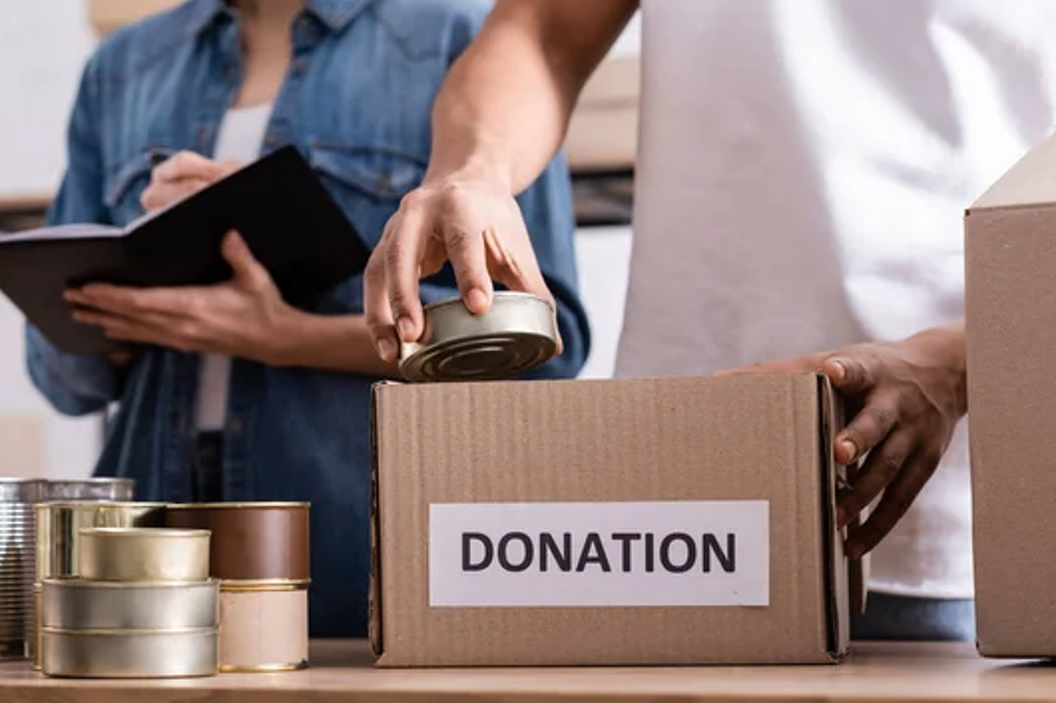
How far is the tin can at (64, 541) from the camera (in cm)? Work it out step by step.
Opposite edges: (34, 529), (163, 526)
Actual size: about 6.6 cm
Apparent size = sqrt((163 - 34)^2 + (529 - 526)^2) = 129 px
Focal length: about 2650 px
Depth = focal length * actual size / apparent size = 2650 * 6.6 / 129 = 135.6 cm
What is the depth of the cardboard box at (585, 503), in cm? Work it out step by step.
Opposite edges: (372, 577), (863, 571)
Actual size: about 25.1 cm
Apparent size = sqrt((863 - 372)^2 + (577 - 571)^2) = 491 px
Depth = focal length * actual size / apparent size = 2650 * 25.1 / 491 = 135.5 cm
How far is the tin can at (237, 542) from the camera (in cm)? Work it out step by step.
Opposite edges: (165, 526), (310, 526)
Actual size: about 7.5 cm
Apparent size = 310 - 165 = 145 px
Depth = focal length * actual size / apparent size = 2650 * 7.5 / 145 = 137.1 cm
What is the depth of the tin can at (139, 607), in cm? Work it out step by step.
Opposite edges: (41, 604), (217, 604)
Actual size: about 8.8 cm
Apparent size = 217 - 41 = 176 px
Depth = focal length * actual size / apparent size = 2650 * 8.8 / 176 = 132.5 cm
